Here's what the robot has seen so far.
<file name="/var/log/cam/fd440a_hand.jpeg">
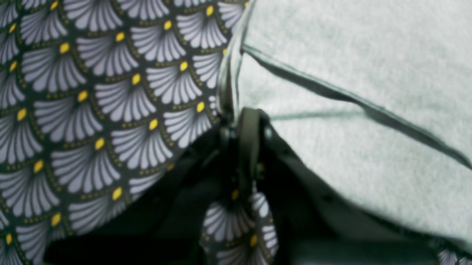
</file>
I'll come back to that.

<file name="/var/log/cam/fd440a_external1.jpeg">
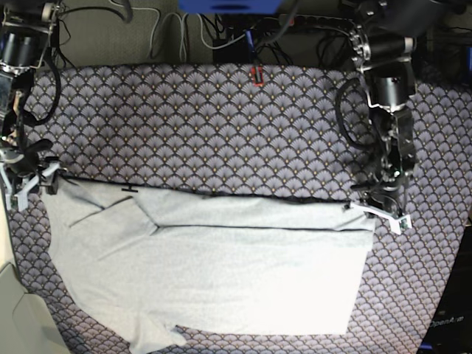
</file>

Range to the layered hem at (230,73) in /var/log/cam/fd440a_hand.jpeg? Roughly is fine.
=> Roughly 12 cm from the viewpoint.
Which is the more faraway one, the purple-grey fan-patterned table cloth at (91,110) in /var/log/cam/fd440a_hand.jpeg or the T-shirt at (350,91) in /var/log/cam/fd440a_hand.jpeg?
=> The T-shirt is farther.
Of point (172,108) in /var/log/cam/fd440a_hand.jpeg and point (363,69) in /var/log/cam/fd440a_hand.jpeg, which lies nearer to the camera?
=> Point (172,108) in /var/log/cam/fd440a_hand.jpeg is nearer the lens.
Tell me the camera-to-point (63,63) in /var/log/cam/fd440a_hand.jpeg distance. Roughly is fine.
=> It's roughly 11 cm from the lens.
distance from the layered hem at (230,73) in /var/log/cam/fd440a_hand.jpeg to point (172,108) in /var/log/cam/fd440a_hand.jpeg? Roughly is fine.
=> Approximately 4 cm.
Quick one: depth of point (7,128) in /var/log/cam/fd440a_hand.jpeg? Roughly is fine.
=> Roughly 10 cm.
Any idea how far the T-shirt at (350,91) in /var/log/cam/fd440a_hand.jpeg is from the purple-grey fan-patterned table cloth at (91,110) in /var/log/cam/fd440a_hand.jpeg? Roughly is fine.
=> Around 15 cm, point to point.
